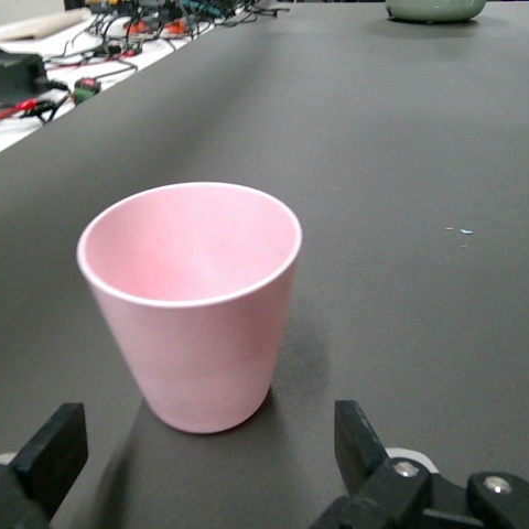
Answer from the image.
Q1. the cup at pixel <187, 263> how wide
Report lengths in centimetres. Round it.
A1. 7 centimetres

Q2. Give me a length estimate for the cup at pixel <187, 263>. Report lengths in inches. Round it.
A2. 4 inches

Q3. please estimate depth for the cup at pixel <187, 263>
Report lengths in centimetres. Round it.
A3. 19 centimetres

